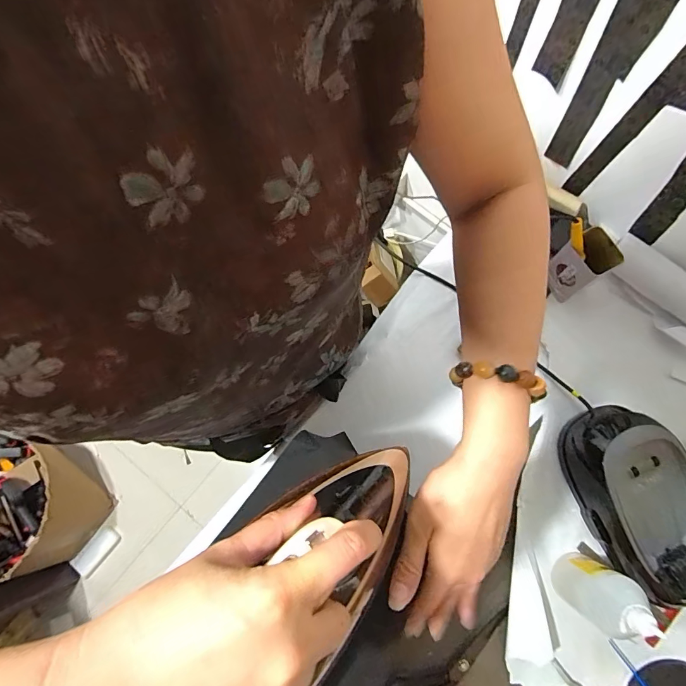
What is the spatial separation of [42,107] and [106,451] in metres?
1.501

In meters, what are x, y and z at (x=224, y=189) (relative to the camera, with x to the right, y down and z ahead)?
(-0.055, -0.071, 0.200)

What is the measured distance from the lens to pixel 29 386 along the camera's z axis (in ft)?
0.601

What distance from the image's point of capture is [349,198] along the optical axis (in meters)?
0.252

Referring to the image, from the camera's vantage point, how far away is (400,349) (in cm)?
68.3

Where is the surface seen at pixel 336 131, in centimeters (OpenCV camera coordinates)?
(-0.2, -11.3, 22.8)

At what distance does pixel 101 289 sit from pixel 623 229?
785 mm

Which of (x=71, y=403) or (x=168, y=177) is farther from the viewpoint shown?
(x=71, y=403)

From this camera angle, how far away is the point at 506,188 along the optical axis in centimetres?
30.4

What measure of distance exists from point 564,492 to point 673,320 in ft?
1.144

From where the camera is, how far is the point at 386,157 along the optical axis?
0.886 ft

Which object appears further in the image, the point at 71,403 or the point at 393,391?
the point at 393,391

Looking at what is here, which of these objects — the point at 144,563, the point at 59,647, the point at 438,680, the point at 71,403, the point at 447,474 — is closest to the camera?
the point at 59,647

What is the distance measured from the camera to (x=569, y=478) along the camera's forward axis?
2.002 feet

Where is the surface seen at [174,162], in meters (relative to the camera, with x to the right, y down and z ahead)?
(-0.069, -0.073, 0.178)

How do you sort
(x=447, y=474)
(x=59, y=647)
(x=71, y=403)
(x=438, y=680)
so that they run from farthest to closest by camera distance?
(x=438, y=680) > (x=447, y=474) > (x=71, y=403) > (x=59, y=647)

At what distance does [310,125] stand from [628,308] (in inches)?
27.96

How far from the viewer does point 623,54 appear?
0.519 m

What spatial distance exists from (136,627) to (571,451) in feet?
2.097

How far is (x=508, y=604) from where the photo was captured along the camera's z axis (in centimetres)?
56.4

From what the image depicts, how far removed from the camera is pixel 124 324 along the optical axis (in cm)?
19.9

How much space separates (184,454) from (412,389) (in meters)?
1.023
